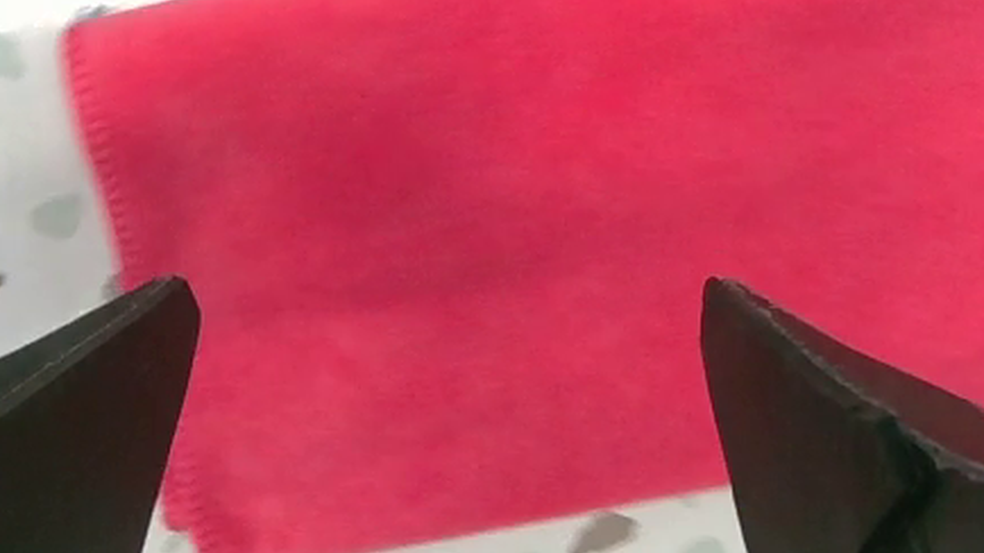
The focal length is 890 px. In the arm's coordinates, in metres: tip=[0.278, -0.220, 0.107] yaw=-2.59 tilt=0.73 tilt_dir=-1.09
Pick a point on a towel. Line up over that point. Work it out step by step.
Towel: pixel (445, 180)
Going straight down, the gripper lands at: (437, 209)
Gap right in the picture ≈ 0.002 m
Gap up in the picture ≈ 0.008 m
Picture right, in the arm's axes = (cos(yaw), sin(yaw)) = (cos(-2.59), sin(-2.59)) = (-0.852, -0.524)
Picture up, in the arm's axes = (-sin(yaw), cos(yaw)) = (0.524, -0.852)
Move = gap right * picture right + gap up * picture up = 0.002 * (-0.852, -0.524) + 0.008 * (0.524, -0.852) = (0.002, -0.008) m
New position = tip + move = (0.278, -0.220) + (0.002, -0.008) = (0.280, -0.228) m
Length of the move = sqrt(0.002^2 + (-0.008)^2) = 0.008 m
Lined up before moving (within 0.02 m)? 0.008 < 0.02, so yes
